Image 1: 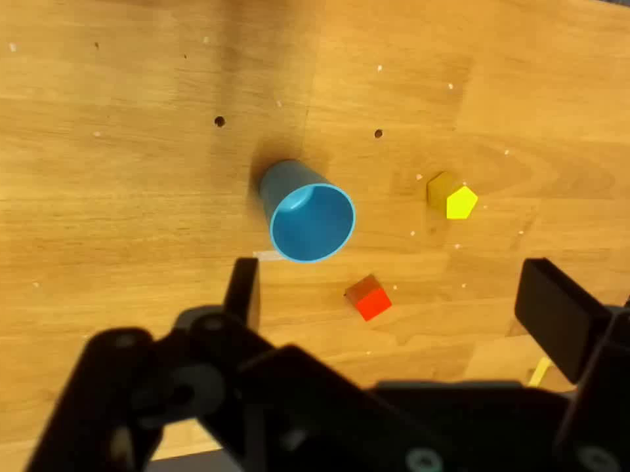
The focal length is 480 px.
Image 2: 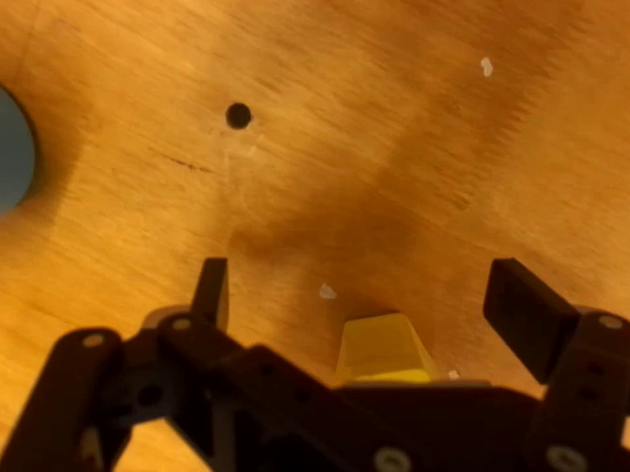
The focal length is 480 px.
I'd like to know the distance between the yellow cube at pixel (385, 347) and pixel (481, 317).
48 mm
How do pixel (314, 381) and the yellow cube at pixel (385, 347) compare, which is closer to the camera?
pixel (314, 381)
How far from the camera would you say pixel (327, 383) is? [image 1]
88 mm
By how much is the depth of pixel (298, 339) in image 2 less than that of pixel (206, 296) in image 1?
307 mm
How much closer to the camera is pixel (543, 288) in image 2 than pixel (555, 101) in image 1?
390 mm
